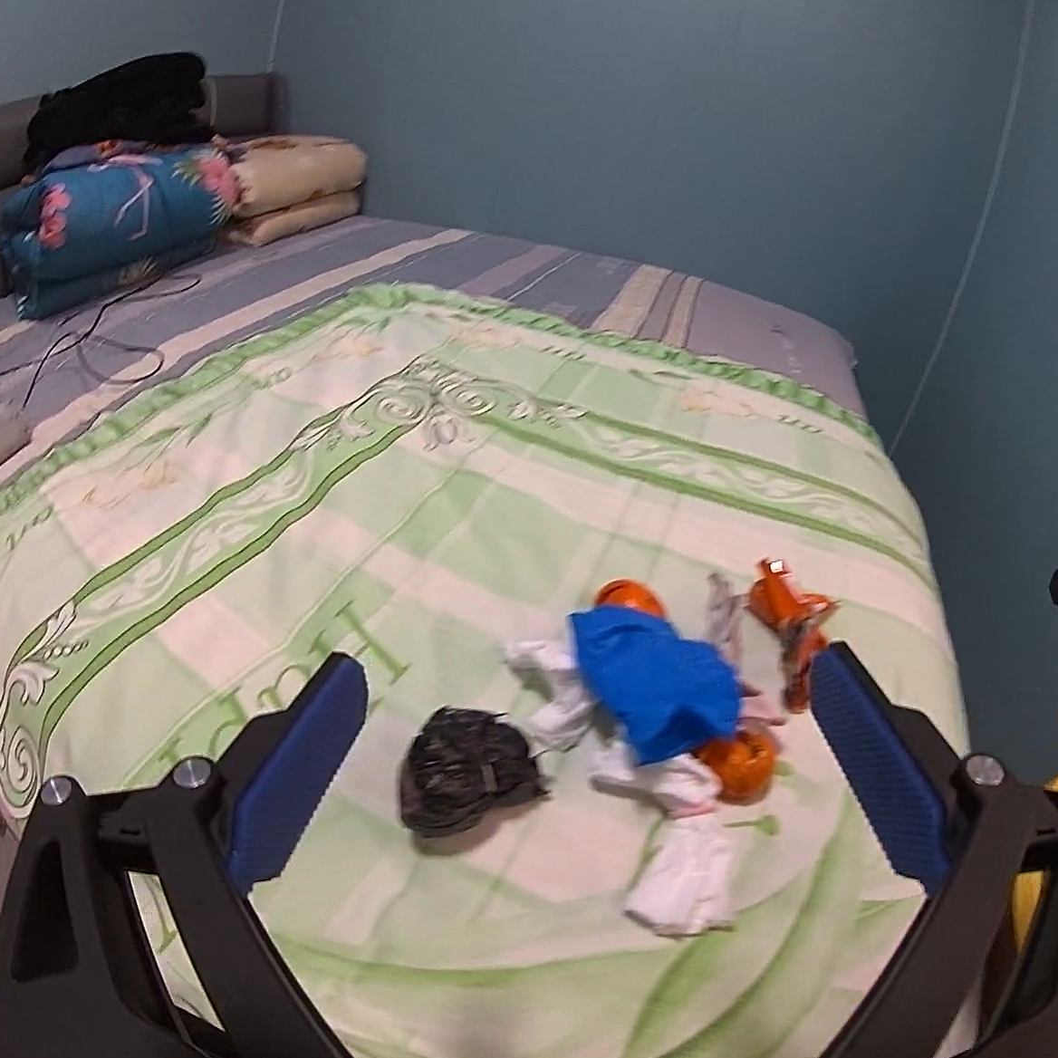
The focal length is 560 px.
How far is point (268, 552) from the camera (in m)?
0.411
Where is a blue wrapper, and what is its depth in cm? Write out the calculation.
Position in the image: (660, 686)
Opposite edges: (591, 697), (718, 651)
Size in pixels = √((718 - 591)² + (697 - 651)²) = 135 px
True size ≈ 8.1 cm
Depth = focal length × true size / size in pixels = 560 × 8.1 / 135 = 33.6 cm
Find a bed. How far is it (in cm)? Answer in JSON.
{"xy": [497, 464], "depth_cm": 56.5}
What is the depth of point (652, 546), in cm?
50.1
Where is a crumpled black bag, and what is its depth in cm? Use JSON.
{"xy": [470, 767], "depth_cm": 24.3}
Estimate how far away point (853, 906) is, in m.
0.237
